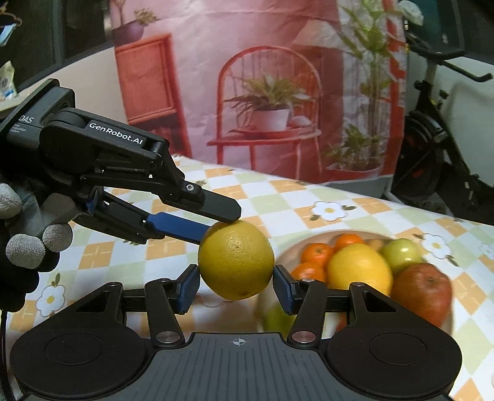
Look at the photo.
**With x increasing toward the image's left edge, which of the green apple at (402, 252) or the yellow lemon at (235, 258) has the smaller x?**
the green apple

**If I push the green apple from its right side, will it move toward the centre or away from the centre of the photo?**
toward the centre

